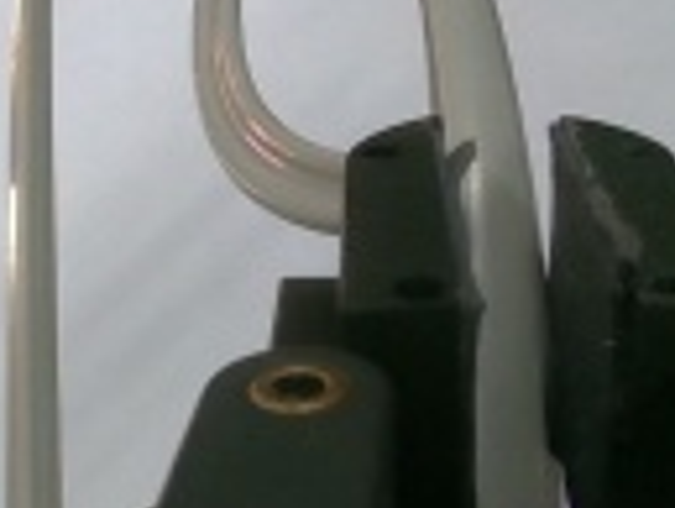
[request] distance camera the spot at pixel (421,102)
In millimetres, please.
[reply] 445 mm
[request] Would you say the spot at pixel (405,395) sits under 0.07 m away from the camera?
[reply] no
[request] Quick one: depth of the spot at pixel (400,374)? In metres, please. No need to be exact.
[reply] 0.09 m
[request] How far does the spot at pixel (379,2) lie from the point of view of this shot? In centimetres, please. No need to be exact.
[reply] 48 cm
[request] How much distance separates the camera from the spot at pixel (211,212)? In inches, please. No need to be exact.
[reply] 16 in
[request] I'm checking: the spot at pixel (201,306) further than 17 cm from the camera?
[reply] yes
